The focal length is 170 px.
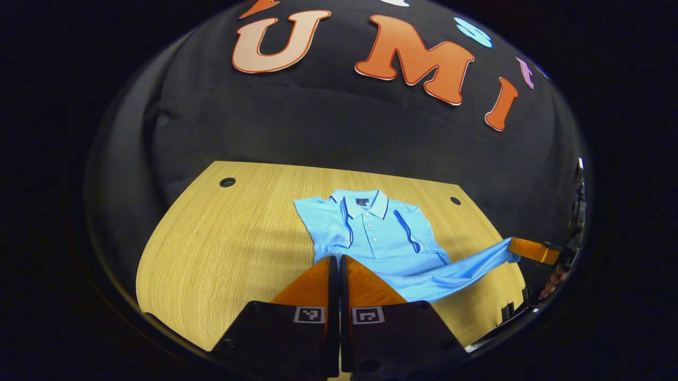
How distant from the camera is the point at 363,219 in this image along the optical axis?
0.43 metres

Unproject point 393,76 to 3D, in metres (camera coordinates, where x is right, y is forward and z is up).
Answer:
(0.156, 0.351, 0.379)

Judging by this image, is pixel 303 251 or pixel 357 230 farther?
pixel 357 230

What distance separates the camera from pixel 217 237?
0.31 meters

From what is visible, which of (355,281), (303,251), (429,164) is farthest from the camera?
(429,164)

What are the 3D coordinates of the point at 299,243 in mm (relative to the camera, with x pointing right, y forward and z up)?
(-87, 350, -123)

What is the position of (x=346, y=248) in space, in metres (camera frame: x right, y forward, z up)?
(0.016, 0.346, -0.135)

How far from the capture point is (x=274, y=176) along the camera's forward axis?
55.2cm

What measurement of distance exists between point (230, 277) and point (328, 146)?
52.4cm

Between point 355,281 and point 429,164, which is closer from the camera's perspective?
point 355,281

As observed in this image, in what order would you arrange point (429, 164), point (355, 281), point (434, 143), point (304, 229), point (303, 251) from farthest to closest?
point (429, 164), point (434, 143), point (304, 229), point (303, 251), point (355, 281)

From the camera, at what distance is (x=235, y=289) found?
225 millimetres

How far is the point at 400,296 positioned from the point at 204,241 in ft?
1.36

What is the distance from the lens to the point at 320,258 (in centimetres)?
31.7

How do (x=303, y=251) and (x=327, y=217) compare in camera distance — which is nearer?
(x=303, y=251)

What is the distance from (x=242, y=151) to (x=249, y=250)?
43.7 cm

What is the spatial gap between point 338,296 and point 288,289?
0.107ft

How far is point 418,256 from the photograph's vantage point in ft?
1.14

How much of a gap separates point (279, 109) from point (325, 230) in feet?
1.43

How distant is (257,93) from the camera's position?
0.40m

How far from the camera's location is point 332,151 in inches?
22.94

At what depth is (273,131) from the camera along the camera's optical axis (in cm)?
50.8

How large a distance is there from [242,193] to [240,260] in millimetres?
250
